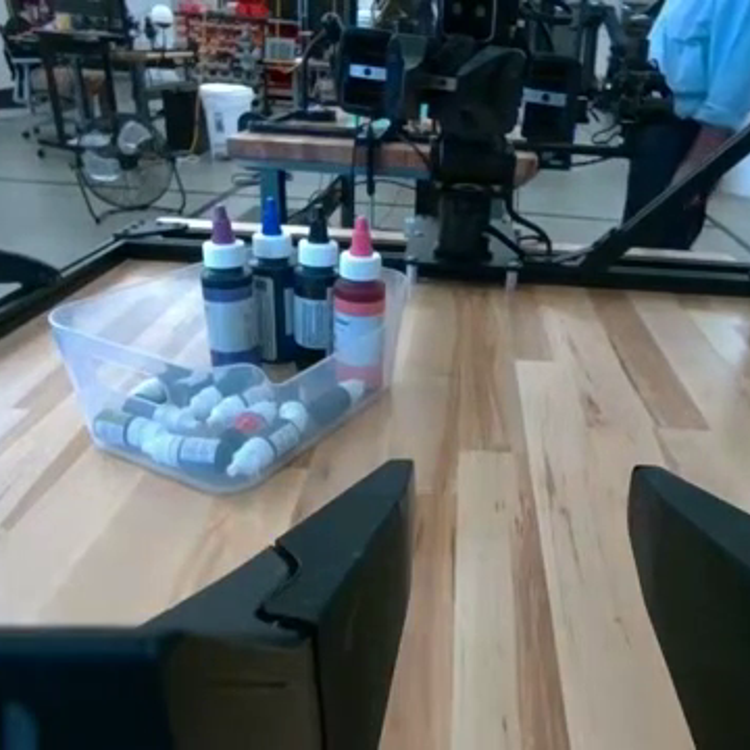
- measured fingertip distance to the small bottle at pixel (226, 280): 42.6 centimeters.
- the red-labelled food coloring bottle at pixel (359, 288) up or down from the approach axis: Down.
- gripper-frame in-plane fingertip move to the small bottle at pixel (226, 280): Left 18.8 centimeters / down 4.1 centimeters.
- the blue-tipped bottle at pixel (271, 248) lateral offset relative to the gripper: Left 15.6 centimeters.
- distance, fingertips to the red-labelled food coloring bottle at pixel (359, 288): 37.0 centimeters.
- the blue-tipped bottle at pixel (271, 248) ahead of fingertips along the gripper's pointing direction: 38.9 centimeters.
